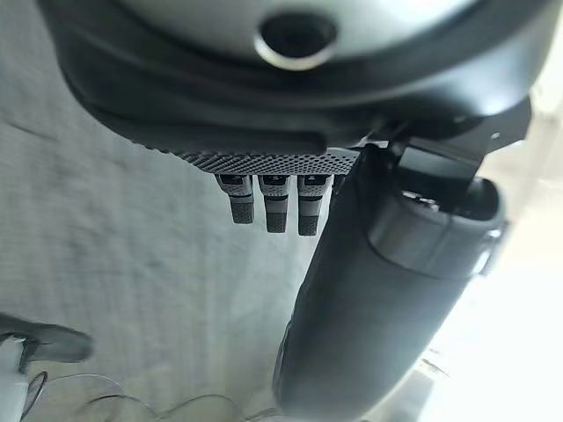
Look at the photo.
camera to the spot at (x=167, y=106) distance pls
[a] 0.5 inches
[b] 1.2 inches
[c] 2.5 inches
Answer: [c]
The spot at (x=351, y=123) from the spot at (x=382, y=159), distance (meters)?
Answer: 0.011 meters
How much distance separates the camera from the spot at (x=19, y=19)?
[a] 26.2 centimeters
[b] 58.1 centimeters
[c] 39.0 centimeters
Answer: [c]
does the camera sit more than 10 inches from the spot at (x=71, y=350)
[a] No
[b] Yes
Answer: [b]
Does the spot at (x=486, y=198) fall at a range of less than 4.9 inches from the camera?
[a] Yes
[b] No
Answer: [a]
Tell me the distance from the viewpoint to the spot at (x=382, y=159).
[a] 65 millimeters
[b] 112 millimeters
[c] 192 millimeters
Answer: [a]
